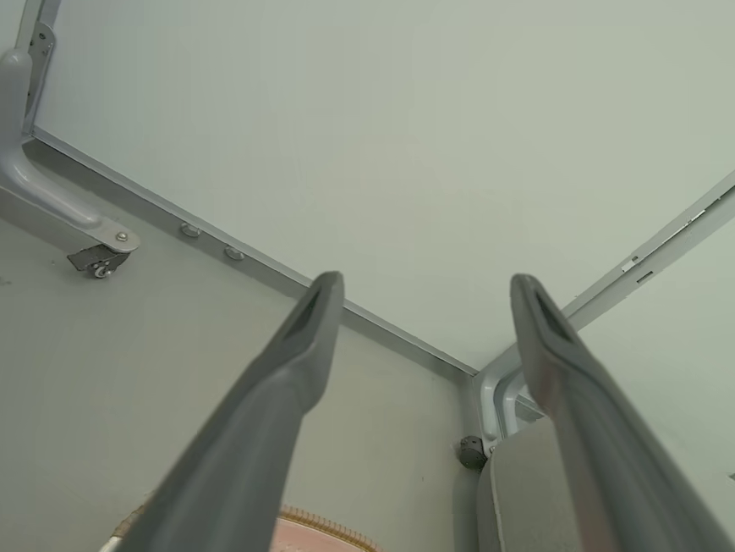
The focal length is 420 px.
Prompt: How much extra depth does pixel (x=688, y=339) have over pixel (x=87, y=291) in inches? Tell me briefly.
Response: It's 7.6 in deeper.

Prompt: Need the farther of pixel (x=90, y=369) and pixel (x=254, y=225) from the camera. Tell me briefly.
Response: Pixel (x=254, y=225), I'd say.

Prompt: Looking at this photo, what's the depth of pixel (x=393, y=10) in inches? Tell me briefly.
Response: Depth: 20.1 in.

